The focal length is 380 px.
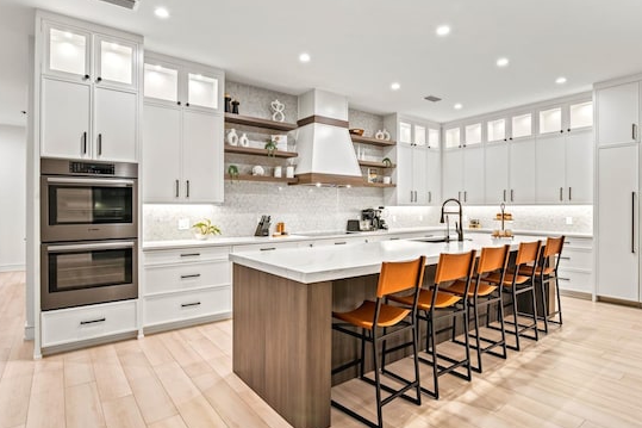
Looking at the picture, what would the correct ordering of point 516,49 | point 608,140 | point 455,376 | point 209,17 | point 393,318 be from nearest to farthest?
point 393,318
point 455,376
point 209,17
point 516,49
point 608,140

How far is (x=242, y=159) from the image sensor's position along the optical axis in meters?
5.17

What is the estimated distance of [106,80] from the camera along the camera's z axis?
3.60 metres

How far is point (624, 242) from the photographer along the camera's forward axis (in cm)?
490

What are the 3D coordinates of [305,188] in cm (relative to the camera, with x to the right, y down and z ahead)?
(-24, -39, 590)

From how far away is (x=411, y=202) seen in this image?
7031 mm

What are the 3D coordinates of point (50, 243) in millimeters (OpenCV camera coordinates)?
(-2375, 261, 3345)

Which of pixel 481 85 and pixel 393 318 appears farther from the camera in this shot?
pixel 481 85

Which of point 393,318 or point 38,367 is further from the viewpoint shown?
point 38,367

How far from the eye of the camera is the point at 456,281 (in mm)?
3355

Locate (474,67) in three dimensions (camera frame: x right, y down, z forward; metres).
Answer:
(1.86, -1.78, 4.54)

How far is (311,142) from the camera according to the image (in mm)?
5309

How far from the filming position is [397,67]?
4.59 meters

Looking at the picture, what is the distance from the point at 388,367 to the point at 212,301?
2.18 metres

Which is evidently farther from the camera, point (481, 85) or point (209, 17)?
point (481, 85)

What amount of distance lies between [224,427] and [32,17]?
12.5 feet

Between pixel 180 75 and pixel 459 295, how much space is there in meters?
3.76

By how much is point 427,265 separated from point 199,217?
10.1 ft

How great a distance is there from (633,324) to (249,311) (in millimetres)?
4229

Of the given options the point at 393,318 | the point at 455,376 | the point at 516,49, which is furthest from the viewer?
the point at 516,49

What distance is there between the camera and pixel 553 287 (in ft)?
14.4

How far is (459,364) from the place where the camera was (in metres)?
2.71

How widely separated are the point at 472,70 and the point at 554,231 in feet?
10.3
